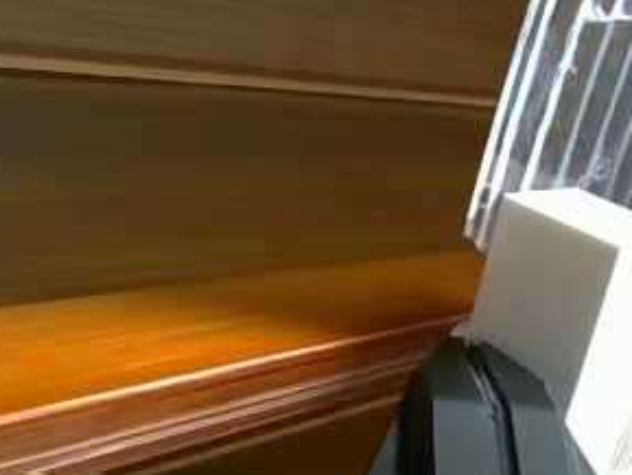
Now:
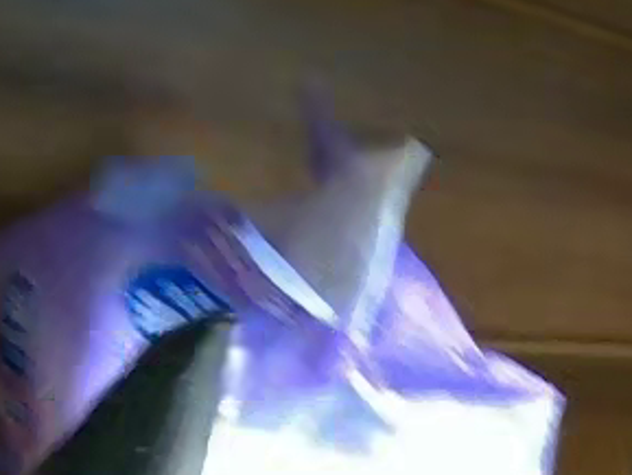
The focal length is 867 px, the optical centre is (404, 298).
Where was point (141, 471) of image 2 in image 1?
on the gripper
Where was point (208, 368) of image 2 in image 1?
on the gripper
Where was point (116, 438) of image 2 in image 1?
on the gripper
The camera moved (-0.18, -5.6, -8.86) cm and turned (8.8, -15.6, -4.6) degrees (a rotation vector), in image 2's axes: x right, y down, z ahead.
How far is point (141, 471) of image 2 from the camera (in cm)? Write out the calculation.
Match in image 1: it moves with the camera, so can't triangulate
Depth by eye ≈ 8.4 cm
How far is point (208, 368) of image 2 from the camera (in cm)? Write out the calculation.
Match in image 1: it moves with the camera, so can't triangulate
Depth by eye ≈ 10.4 cm
